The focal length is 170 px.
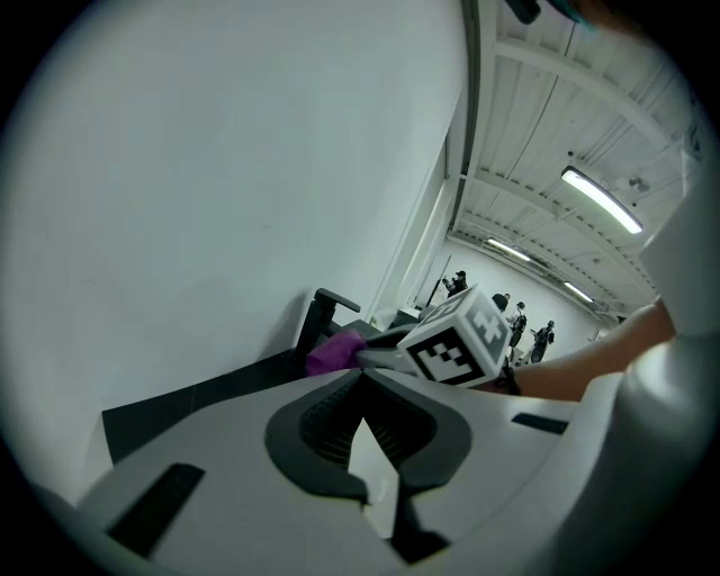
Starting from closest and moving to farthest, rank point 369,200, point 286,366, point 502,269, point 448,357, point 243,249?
point 448,357 → point 243,249 → point 286,366 → point 369,200 → point 502,269

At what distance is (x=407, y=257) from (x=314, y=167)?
6.520ft

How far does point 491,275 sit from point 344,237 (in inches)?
218.25

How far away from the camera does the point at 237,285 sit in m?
0.224

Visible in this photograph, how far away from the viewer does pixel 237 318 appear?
0.245m

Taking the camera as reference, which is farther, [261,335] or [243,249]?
[261,335]

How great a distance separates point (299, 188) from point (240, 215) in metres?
0.106

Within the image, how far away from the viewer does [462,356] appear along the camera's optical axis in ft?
0.373

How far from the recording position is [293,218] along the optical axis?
26.0 cm

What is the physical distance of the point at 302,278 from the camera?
1.127 feet

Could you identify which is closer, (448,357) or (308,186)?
(448,357)

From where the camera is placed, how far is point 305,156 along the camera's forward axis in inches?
8.64

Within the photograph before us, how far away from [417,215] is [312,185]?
166.2 centimetres

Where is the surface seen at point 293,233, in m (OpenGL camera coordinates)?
(-0.117, 0.094, -0.274)

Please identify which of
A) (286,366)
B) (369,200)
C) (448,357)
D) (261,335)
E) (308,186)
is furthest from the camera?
(369,200)

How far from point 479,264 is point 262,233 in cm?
561.8

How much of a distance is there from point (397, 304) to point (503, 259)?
405.3 centimetres

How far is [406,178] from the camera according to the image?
563mm

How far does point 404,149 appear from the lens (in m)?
0.455

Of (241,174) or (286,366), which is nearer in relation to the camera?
(241,174)

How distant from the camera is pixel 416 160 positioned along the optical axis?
0.569 m

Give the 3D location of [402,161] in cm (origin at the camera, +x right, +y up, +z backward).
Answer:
(13.7, 42.0, -47.9)

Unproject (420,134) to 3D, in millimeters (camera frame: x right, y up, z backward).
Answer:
(224, 581, -493)
